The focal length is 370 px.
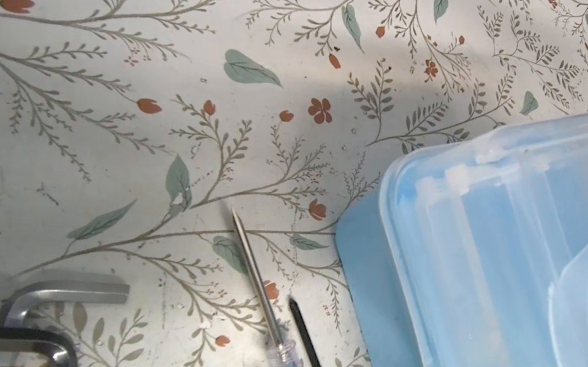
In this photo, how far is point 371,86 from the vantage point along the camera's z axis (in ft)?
0.857

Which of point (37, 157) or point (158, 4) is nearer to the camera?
point (37, 157)

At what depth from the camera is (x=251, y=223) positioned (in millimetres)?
209

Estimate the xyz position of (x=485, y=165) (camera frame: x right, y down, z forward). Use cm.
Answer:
(8.5, -0.8, 15.2)

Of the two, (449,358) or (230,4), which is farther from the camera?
(230,4)

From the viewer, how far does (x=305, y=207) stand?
22.1cm

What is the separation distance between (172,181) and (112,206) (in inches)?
1.06

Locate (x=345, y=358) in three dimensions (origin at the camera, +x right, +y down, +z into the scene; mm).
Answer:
(29, 94, 202)

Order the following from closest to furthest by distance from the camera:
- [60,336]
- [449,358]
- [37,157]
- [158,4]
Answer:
[449,358]
[60,336]
[37,157]
[158,4]

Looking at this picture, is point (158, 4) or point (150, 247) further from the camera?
point (158, 4)

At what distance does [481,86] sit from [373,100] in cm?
11.7

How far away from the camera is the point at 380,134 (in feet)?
0.829

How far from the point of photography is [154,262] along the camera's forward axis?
0.190 metres

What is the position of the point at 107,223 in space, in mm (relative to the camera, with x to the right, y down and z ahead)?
(-81, 19, 190)

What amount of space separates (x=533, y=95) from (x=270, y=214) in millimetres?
280

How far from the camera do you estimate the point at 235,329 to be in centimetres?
19.0

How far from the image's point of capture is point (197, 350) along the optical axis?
0.602 feet

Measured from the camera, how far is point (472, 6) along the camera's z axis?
12.75 inches

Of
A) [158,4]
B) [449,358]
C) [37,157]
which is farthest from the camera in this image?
[158,4]

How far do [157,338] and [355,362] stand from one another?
103 millimetres

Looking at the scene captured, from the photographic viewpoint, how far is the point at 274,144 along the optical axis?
226 mm

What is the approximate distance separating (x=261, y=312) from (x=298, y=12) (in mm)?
177

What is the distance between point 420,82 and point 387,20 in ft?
0.157
